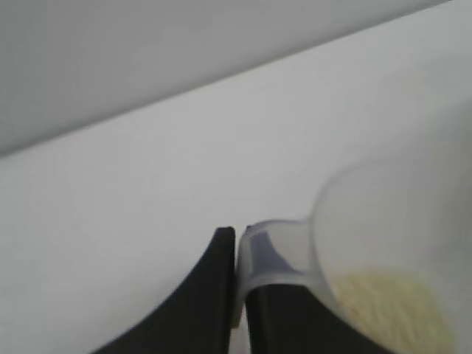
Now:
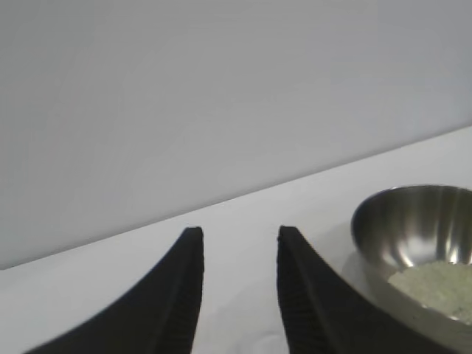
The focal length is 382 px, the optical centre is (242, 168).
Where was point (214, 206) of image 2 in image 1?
[232, 81]
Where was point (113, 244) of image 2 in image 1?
[58, 152]
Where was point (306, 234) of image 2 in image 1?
[409, 109]
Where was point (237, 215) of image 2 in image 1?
[270, 90]
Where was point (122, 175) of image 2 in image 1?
[50, 25]
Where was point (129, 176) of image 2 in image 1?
[65, 26]
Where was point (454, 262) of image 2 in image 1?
out of view
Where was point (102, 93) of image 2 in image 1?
out of view
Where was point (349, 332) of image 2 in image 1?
on the gripper
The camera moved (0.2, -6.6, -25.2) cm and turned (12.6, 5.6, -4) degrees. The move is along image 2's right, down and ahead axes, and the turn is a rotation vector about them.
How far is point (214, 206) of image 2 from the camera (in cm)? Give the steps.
In image 1: (232, 81)
Lens distortion: small
Without the rotation = (232, 81) rotated by (-12.6, -5.6, 4) degrees = (198, 164)
Disparity in y = 164 - 206 = -42 px
Pixels from centre = 164 - 168 = -4 px
Depth = (focal length * move down - pixels from centre * move ahead) / disparity = (382 * (-6.6) - (-4) * (-25.2)) / (-42) = (-2521.2 - 100.8) / (-42) = -2622 / (-42) = 62.4 cm
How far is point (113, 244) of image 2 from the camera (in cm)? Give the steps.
In image 1: (58, 152)
Lens distortion: small
Without the rotation = (58, 152) rotated by (-12.6, -5.6, 4) degrees = (6, 223)
Disparity in x = 6 - 113 = -107 px
Pixels from centre = 6 - 242 = -236 px
Depth = (focal length * move right - pixels from centre * move ahead) / disparity = (382 * 0.2 - (-236) * (-25.2)) / (-107) = (76.4 - 5947.2) / (-107) = -5870.8 / (-107) = 54.9 cm
